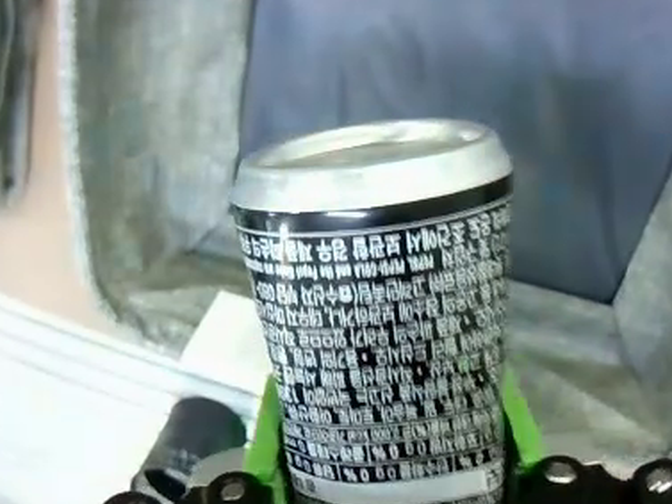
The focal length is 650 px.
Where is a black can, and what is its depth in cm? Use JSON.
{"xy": [375, 333], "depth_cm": 10.0}
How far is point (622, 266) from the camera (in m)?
0.311
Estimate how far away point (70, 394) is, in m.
0.615
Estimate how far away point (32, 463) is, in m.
0.684
